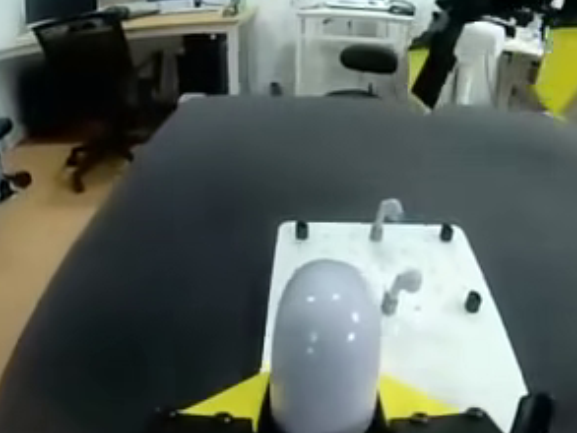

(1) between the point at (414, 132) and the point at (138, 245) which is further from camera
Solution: the point at (414, 132)
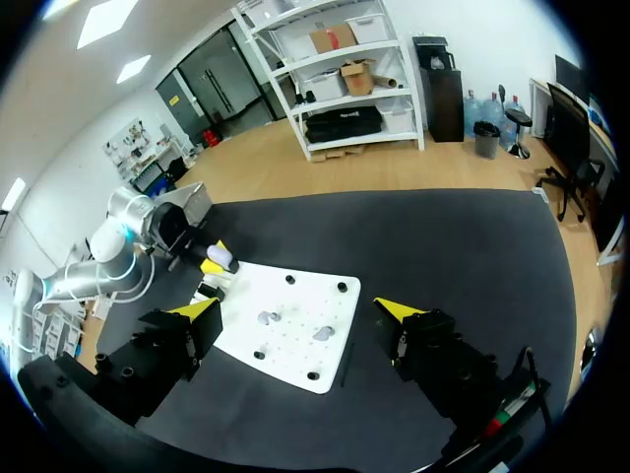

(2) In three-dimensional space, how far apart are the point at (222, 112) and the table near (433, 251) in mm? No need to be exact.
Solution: approximately 4533 mm
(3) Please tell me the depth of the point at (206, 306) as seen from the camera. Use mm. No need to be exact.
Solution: approximately 90 mm
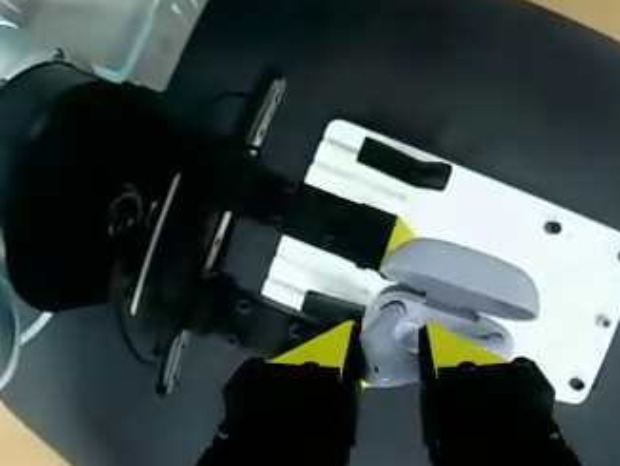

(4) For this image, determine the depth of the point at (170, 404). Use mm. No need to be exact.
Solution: approximately 350 mm
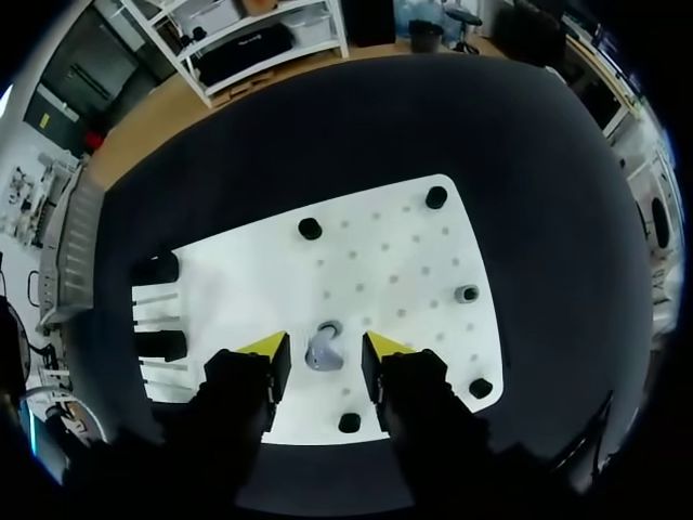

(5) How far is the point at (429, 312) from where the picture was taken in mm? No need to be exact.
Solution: approximately 120 mm
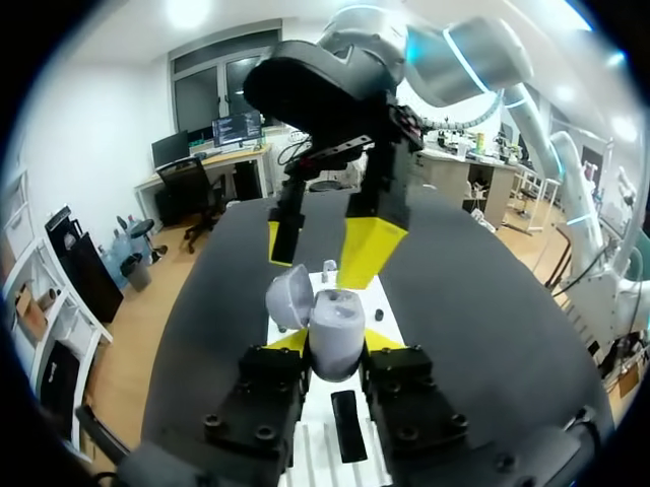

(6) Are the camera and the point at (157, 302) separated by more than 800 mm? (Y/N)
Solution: Y
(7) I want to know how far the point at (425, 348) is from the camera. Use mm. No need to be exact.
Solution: approximately 217 mm
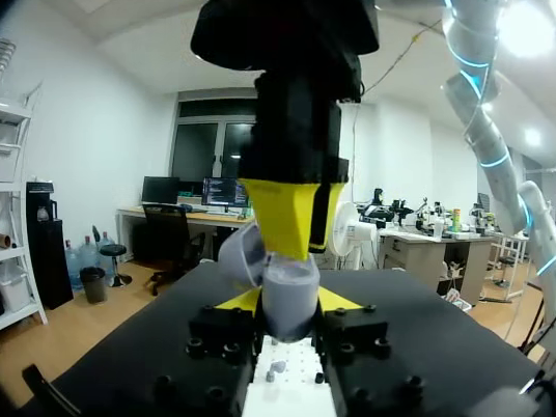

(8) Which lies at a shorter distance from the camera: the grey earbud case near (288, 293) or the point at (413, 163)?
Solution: the grey earbud case near (288, 293)
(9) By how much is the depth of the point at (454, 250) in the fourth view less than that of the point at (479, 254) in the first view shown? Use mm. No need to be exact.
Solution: 192 mm
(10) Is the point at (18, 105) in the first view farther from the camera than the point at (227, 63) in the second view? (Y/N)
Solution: N
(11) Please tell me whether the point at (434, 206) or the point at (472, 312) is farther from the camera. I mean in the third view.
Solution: the point at (434, 206)
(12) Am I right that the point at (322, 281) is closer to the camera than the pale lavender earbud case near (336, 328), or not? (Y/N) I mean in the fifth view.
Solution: N
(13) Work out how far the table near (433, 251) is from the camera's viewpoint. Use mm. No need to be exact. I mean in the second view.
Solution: approximately 251 mm
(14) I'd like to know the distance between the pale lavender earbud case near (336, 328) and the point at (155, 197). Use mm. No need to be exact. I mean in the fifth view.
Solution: approximately 3110 mm
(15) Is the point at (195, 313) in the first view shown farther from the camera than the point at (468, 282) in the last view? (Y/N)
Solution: N
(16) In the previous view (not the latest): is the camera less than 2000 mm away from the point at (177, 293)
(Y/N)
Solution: Y
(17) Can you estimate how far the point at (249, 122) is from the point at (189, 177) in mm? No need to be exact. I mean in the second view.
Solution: approximately 1619 mm
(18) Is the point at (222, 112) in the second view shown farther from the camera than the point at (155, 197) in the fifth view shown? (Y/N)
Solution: Y
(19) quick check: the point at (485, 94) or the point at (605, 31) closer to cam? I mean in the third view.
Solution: the point at (485, 94)
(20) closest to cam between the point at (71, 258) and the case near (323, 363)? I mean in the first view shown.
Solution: the case near (323, 363)
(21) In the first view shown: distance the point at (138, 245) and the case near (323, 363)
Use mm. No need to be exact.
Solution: approximately 292 mm
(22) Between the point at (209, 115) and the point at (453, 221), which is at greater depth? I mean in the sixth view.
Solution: the point at (209, 115)
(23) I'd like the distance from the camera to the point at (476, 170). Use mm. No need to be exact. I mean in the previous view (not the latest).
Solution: approximately 1507 mm
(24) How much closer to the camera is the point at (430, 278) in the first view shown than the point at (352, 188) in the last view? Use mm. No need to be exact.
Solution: 2388 mm
